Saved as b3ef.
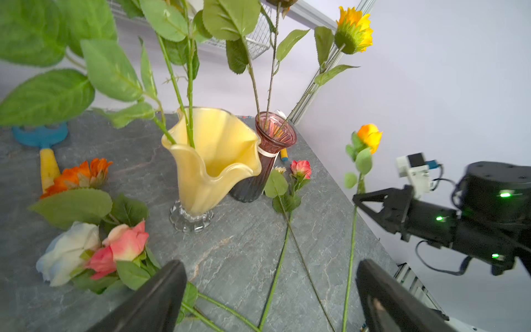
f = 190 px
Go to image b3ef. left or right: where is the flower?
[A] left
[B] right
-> [A] left
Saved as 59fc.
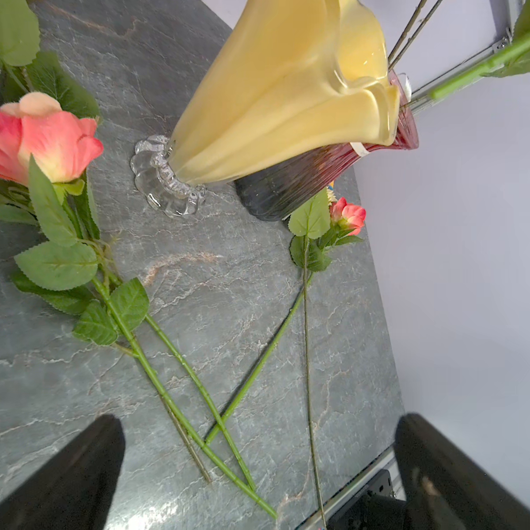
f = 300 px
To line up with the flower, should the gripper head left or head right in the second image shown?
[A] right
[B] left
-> [B] left
